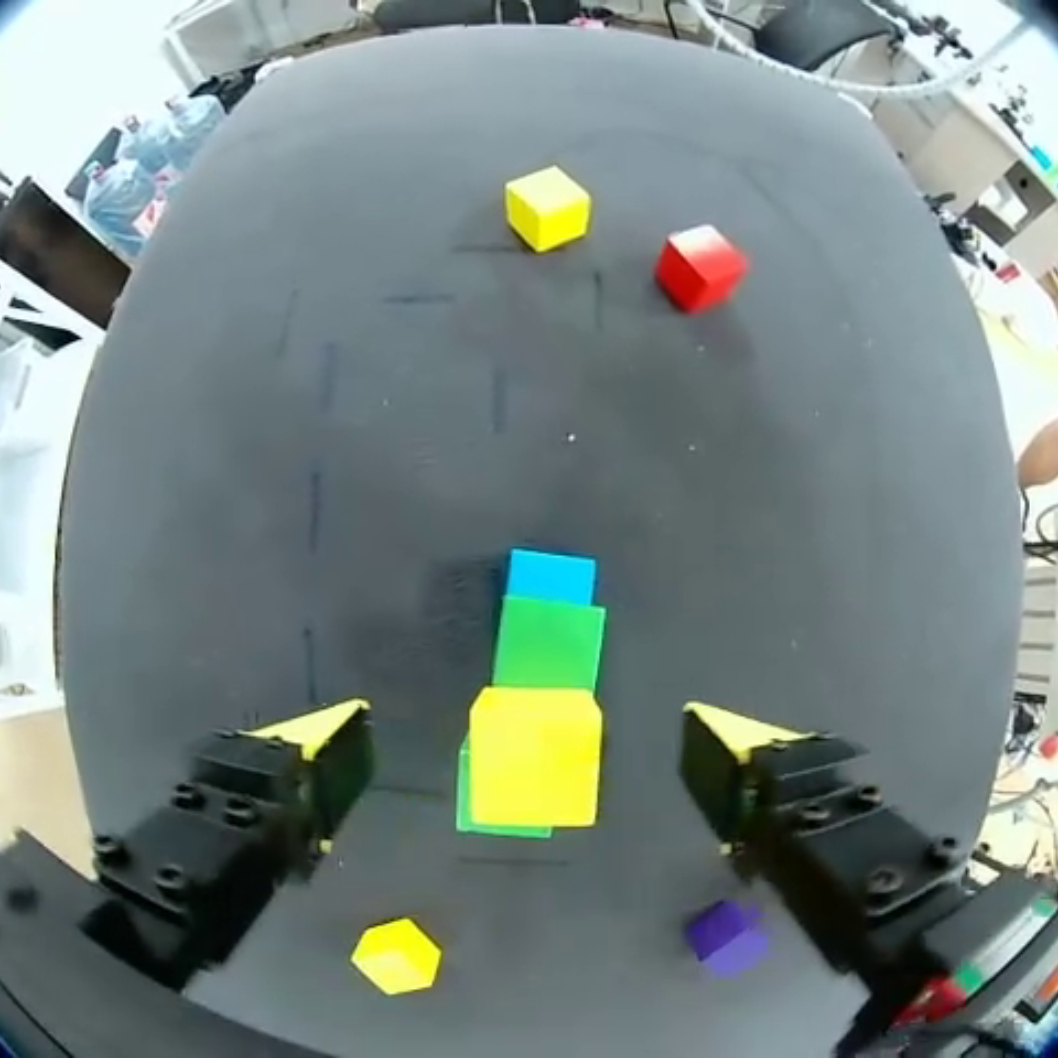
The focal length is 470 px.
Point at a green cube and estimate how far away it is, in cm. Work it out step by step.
Location: (549, 640)
Edges: (499, 639), (599, 653)
Apparent size = √((599 − 499)² + (653 − 639)²) = 101 px
Actual size ≈ 3.0 cm
Depth = focal length × actual size ÷ apparent size = 470 × 3.0 ÷ 101 = 14.0 cm
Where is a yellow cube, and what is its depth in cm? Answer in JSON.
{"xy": [549, 208], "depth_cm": 17.9}
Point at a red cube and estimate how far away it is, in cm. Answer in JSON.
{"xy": [702, 265], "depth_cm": 17.5}
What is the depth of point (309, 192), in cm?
21.8
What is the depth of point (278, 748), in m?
0.076
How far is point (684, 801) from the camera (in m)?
0.181
